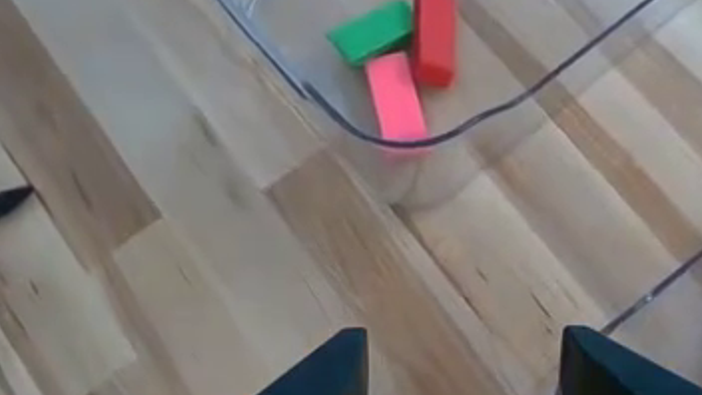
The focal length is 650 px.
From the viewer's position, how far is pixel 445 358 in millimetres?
288

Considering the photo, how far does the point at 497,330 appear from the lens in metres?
0.290

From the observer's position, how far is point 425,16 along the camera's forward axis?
324mm

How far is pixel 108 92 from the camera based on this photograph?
0.347m

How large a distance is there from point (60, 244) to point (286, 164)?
114 millimetres

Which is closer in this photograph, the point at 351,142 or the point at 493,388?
the point at 493,388

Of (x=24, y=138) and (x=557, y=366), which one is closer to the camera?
(x=557, y=366)

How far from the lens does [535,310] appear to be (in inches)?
11.47

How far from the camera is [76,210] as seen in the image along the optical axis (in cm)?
32.7

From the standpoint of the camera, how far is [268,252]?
312mm

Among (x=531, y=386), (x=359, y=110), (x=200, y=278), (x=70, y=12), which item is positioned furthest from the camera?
(x=70, y=12)

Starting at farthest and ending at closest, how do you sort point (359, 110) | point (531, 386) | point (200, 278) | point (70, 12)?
point (70, 12) > point (359, 110) > point (200, 278) > point (531, 386)

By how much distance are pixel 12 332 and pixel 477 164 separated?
0.763 feet

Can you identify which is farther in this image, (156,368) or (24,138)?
(24,138)

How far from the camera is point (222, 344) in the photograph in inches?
11.81

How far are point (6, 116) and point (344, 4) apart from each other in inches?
7.14

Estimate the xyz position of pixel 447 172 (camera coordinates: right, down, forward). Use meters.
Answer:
(0.048, -0.012, 0.317)

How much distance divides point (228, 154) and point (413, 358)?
0.445 ft

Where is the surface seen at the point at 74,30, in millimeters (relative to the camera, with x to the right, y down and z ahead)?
(-144, -87, 360)

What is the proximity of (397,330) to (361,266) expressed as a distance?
0.035m

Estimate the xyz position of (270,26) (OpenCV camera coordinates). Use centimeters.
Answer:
(-4.1, -8.9, 35.3)

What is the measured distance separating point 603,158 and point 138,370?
0.242 metres

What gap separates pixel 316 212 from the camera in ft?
1.040
